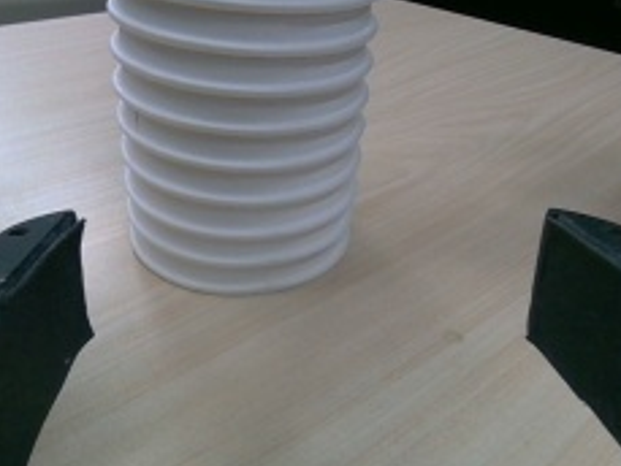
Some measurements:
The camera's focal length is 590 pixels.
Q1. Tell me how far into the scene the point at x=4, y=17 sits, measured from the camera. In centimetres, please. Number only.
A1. 145.1

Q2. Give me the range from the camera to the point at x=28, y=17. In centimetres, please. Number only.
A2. 149.7

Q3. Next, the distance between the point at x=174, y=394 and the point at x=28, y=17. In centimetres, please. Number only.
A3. 164.2

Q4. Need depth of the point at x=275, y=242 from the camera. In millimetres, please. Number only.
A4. 196

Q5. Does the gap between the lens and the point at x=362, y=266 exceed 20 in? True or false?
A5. False

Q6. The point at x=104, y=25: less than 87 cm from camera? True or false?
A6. True

